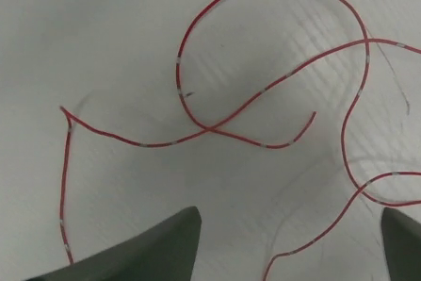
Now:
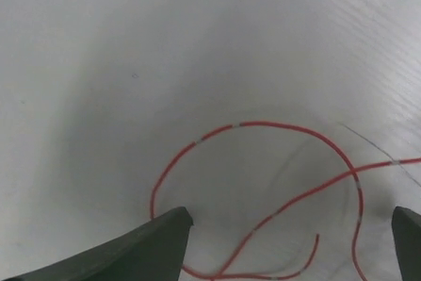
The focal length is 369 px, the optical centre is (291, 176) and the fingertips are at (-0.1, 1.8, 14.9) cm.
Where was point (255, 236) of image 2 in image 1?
[261, 97]
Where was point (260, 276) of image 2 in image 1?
[251, 141]
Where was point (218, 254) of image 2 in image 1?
[220, 107]
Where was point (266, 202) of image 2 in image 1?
[282, 62]
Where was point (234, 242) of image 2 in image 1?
[240, 101]
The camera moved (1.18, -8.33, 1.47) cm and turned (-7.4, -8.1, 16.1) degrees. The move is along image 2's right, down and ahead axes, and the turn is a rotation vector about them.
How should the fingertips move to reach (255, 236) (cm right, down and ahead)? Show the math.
In image 1: (261, 97)
Lens distortion: small
With the camera's turn undone = (261, 97) rotated by (7.4, 8.1, -16.1) degrees = (284, 51)
Disparity in y = 51 - 236 = -185 px
Pixels from centre = 51 - 176 = -125 px
Depth = (focal length * move down - pixels from centre * move ahead) / disparity = (369 * (-8.33) - (-125) * 1.47) / (-185) = (-3073.77 - (-183.75)) / (-185) = -2890.02 / (-185) = 15.6 cm
Right of the camera = (x - centre x) * depth / focal length = (255 - 291) * 15.6 / 369 = -1.5 cm
Down from the camera = (y - centre y) * depth / focal length = (236 - 176) * 15.6 / 369 = 2.5 cm
Offset = (right, down, depth) - fingertips = (-1.5, 2.5, 15.6) - (-0.1, 1.8, 14.9) = (-1.4, 0.7, 0.7) cm
Between the fingers? yes
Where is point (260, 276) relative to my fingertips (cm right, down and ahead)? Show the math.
In image 1: (251, 141)
Lens distortion: small
With the camera's turn undone = (251, 141) rotated by (7.4, 8.1, -16.1) degrees = (287, 98)
Disparity in y = 98 - 276 = -178 px
Pixels from centre = 98 - 176 = -78 px
Depth = (focal length * move down - pixels from centre * move ahead) / disparity = (369 * (-8.33) - (-78) * 1.47) / (-178) = (-3073.77 - (-114.66)) / (-178) = -2959.11 / (-178) = 16.6 cm
Right of the camera = (x - centre x) * depth / focal length = (260 - 291) * 16.6 / 369 = -1.4 cm
Down from the camera = (y - centre y) * depth / focal length = (276 - 176) * 16.6 / 369 = 4.5 cm
Offset = (right, down, depth) - fingertips = (-1.4, 4.5, 16.6) - (-0.1, 1.8, 14.9) = (-1.3, 2.7, 1.7) cm
Between the fingers? no
